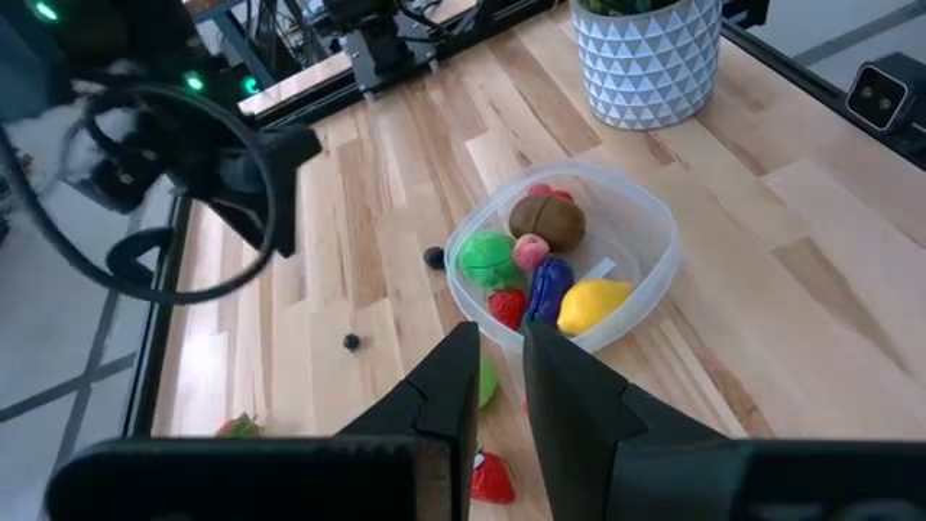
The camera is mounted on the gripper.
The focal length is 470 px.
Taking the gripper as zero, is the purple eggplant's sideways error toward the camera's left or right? Right
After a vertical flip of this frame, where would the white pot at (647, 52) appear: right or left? Right
